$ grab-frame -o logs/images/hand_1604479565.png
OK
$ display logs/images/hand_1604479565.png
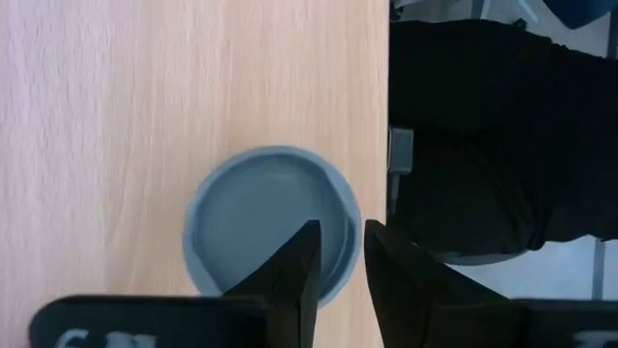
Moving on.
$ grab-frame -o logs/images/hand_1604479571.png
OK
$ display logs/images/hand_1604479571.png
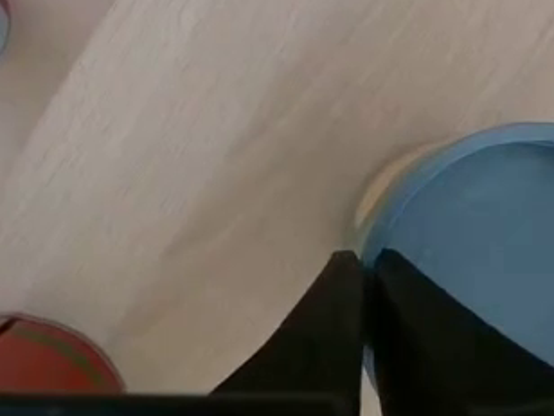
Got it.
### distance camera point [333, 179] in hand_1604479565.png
5.0 in.

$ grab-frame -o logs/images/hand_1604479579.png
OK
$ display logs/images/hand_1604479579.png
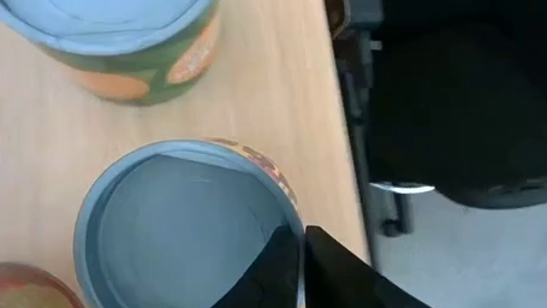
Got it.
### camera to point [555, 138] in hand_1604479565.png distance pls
18.1 in.

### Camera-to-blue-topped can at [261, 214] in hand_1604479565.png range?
5.0 in.

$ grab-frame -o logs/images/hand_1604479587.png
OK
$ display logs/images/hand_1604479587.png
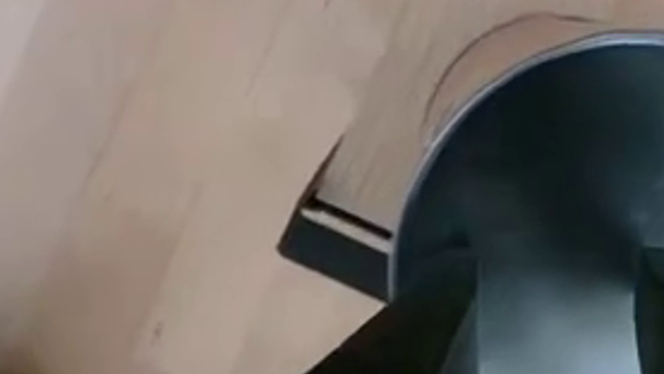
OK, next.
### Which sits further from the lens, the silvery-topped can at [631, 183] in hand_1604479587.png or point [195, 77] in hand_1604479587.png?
Point [195, 77] in hand_1604479587.png.

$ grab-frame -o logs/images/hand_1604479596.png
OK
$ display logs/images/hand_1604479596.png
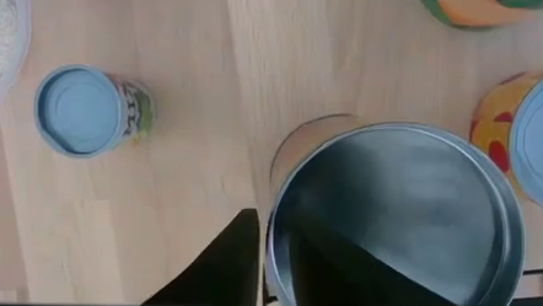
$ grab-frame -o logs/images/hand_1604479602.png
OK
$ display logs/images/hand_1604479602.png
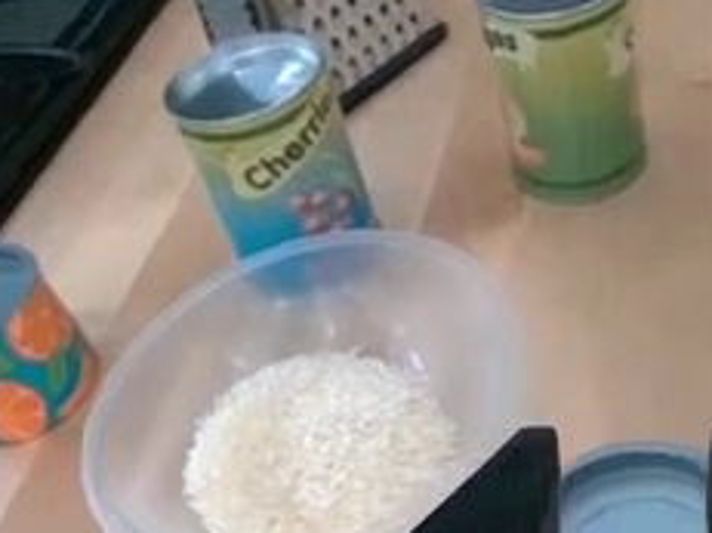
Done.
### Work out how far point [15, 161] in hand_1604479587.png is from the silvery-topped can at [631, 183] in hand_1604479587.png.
12.5 in.

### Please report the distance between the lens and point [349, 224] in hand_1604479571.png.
6.5 in.

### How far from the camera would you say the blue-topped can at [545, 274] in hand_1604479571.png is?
4.5 in.

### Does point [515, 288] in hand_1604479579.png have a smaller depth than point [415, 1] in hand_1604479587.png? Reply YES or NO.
NO.

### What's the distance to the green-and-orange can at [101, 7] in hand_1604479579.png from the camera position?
3.7 in.

